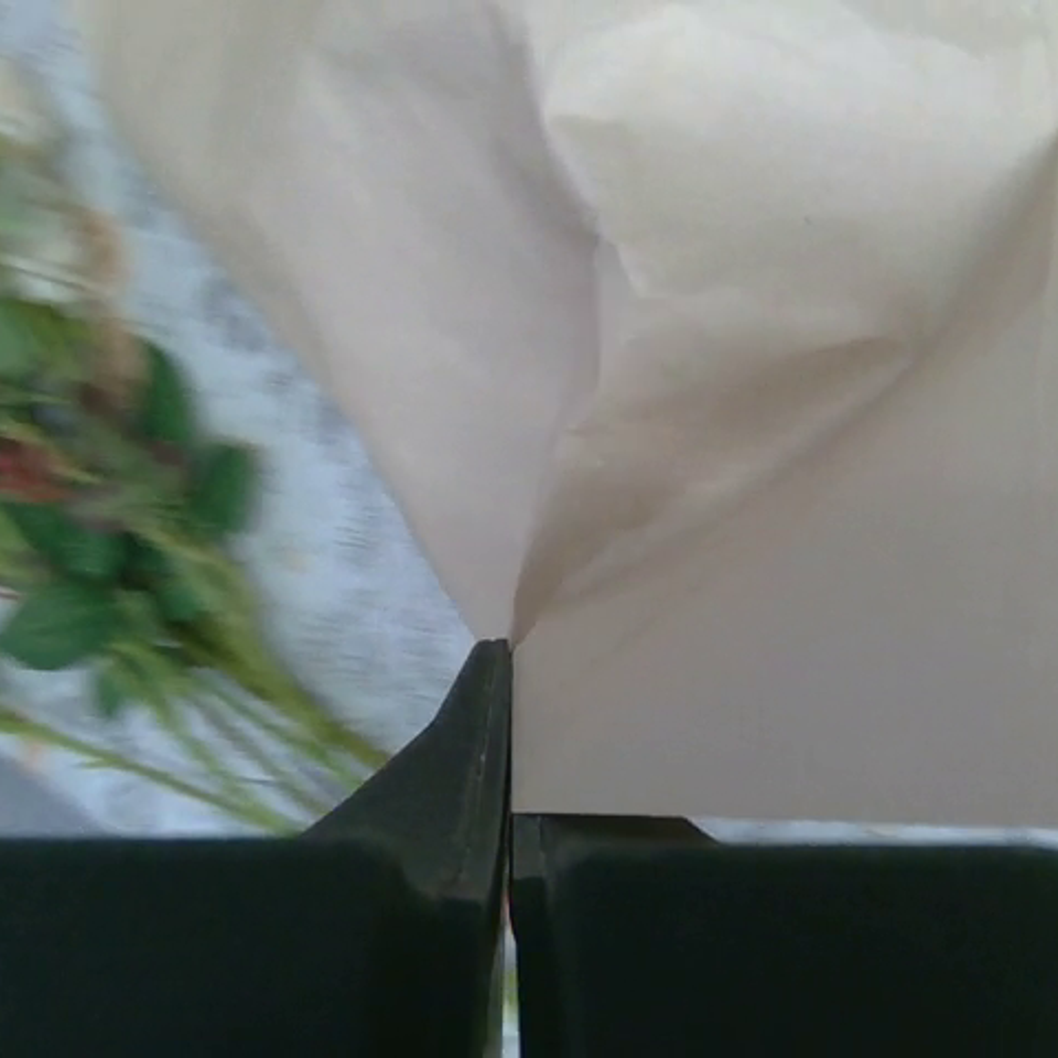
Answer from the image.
What is the camera-relative position of the broad leaf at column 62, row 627, in centimetres, with the axes x right, y down, z forward?
=> [-16.3, 3.1, 32.8]
